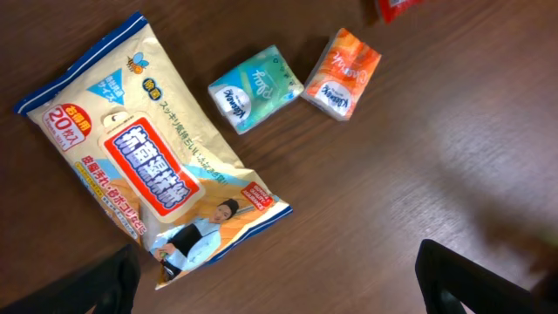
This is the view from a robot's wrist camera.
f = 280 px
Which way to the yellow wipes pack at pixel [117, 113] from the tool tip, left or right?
left
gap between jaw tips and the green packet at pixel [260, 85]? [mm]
196 mm
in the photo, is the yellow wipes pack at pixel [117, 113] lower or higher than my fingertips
higher
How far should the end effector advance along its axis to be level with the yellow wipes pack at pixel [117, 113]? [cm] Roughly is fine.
16 cm
